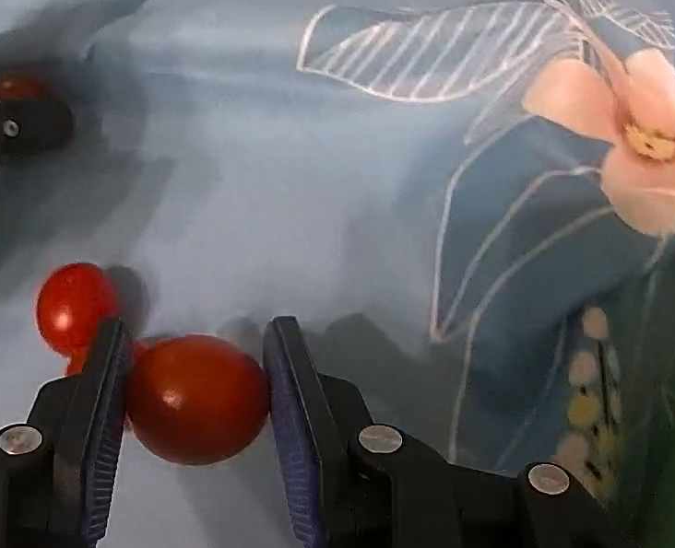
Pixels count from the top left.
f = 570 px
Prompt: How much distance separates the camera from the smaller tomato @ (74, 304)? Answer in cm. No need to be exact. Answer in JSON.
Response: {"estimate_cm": 15}

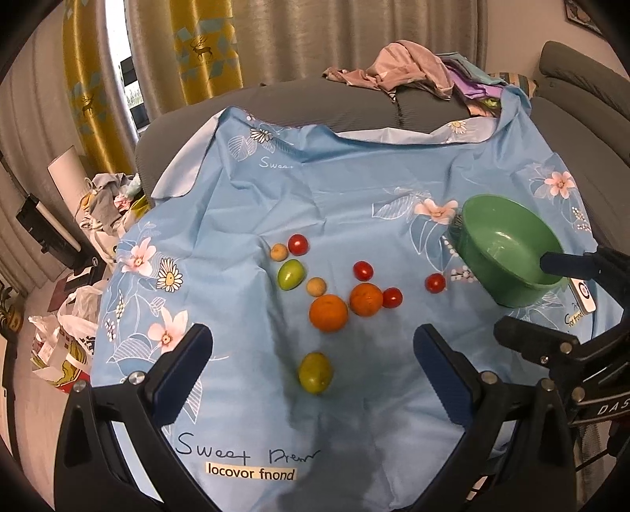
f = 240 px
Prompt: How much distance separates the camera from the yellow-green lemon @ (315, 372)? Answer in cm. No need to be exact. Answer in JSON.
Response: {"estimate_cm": 23}

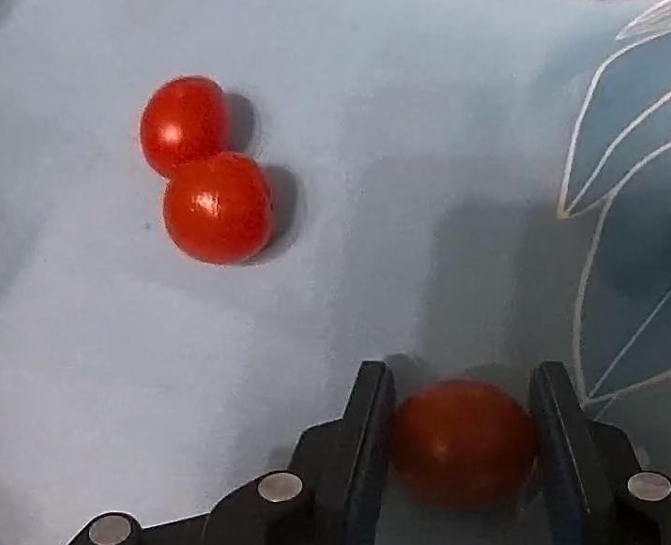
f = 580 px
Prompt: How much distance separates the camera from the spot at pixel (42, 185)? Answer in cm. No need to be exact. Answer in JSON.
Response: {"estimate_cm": 16}

